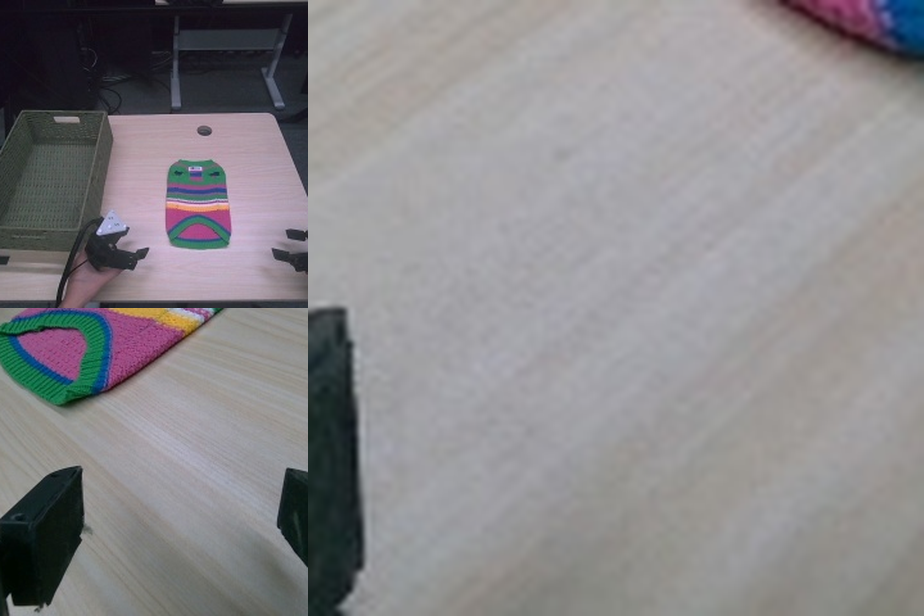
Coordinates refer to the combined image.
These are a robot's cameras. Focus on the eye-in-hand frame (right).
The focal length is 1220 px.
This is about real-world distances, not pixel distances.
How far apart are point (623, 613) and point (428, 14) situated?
86 mm

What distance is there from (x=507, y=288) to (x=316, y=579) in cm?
6.3

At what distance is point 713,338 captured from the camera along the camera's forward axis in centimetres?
14.7

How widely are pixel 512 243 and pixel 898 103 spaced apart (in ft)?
0.192

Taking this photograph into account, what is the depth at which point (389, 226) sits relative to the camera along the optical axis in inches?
5.93

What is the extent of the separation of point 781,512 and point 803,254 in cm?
3.5

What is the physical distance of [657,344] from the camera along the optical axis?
146 millimetres

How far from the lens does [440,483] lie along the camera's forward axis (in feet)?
0.442

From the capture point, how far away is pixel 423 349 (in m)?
0.143

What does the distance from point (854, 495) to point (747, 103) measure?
0.057 m

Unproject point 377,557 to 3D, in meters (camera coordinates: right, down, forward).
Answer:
(-0.025, 0.026, 0.130)

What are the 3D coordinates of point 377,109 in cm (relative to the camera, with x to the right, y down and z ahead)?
(-3.0, -2.6, 15.9)

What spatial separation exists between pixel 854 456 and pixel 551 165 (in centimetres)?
5.3

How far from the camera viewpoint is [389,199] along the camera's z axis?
6.00 inches

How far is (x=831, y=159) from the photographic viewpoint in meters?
0.162

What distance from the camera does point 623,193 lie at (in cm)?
15.6

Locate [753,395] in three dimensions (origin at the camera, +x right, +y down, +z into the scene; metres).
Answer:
(0.016, 0.010, 0.143)

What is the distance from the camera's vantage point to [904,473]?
5.51 inches
